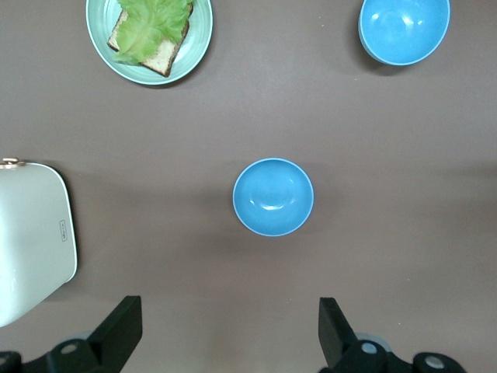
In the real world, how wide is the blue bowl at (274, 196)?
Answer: 14.2 cm
